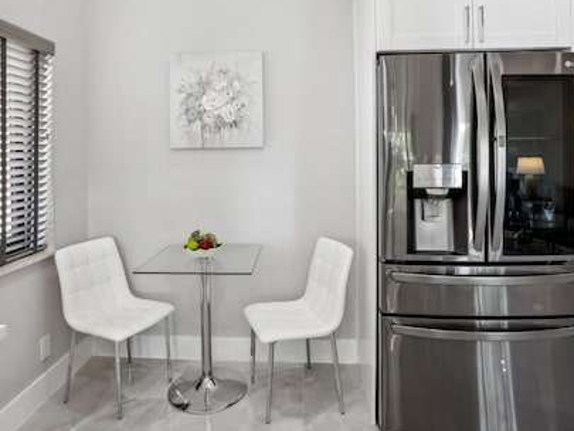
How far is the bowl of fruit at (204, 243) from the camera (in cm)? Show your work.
Endpoints: (183, 245), (221, 245)
Physical size ≈ 20.3 cm
Size in pixels = 221 - 183 = 38 px
Focal length ≈ 470 px
Depth = focal length * physical size / size in pixels = 470 * 20.3 / 38 = 251.1 cm
